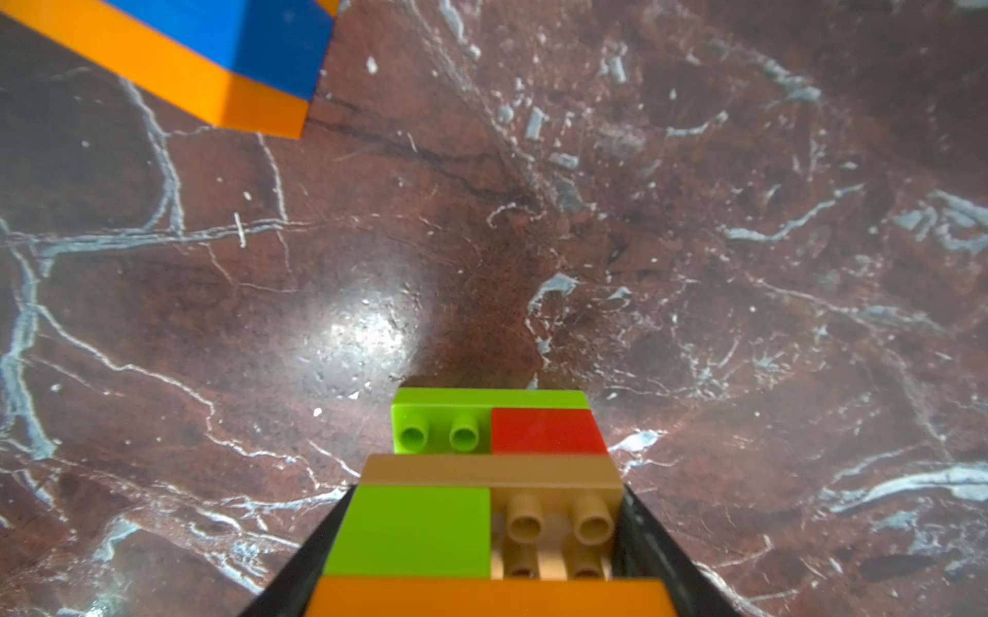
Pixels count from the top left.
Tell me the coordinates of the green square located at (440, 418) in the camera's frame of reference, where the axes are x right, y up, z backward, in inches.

[-0.6, -1.3, -4.3]

